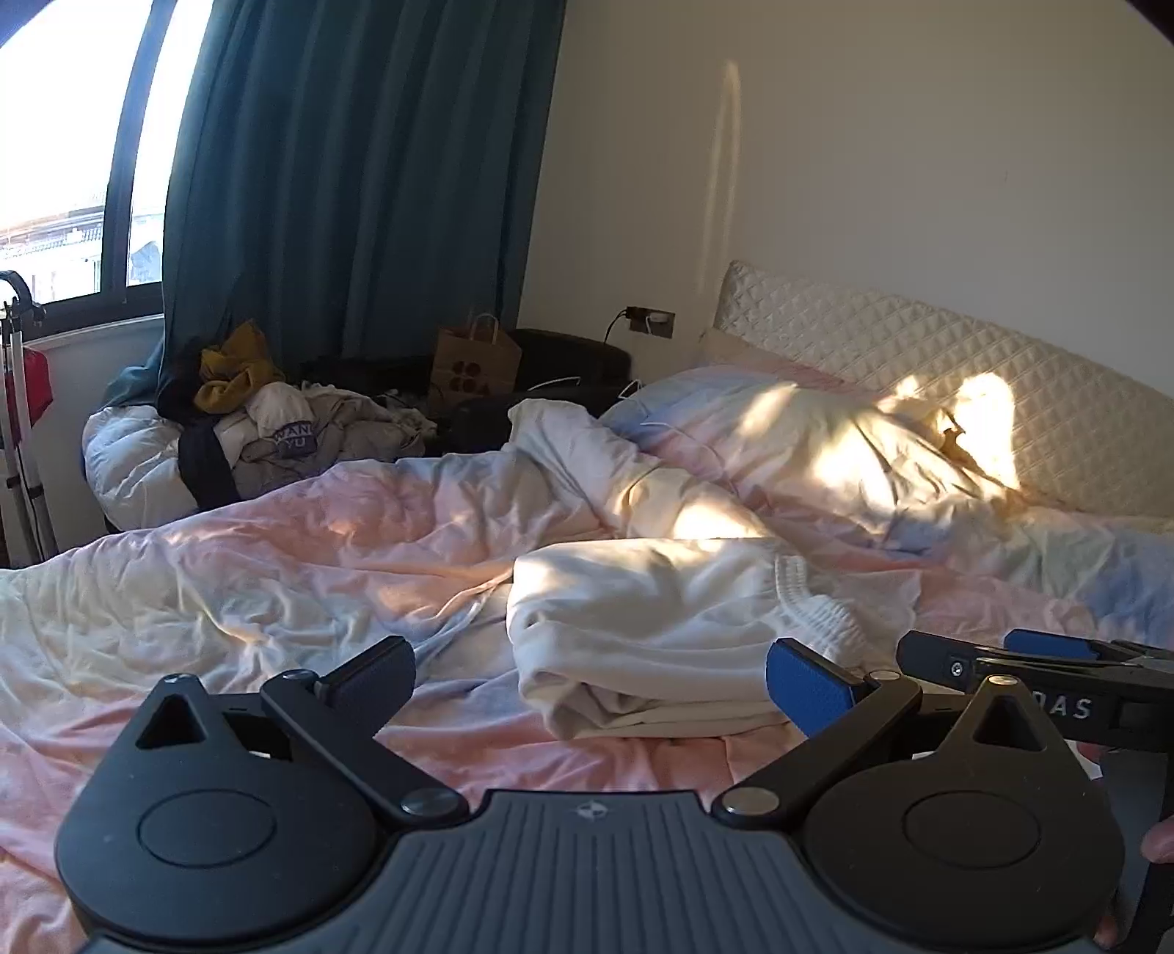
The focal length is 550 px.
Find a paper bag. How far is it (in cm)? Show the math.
Position in the image: (475, 362)
Edge pixels: (430, 374), (518, 346)
Size in the image = sqrt((518 - 430)^2 + (374 - 346)^2) = 92 px
True size: about 32.7 cm
Depth = focal length * true size / size in the image = 550 * 32.7 / 92 = 195.5 cm
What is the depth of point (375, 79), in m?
1.338
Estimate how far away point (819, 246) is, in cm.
139.1
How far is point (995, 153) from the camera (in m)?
0.959
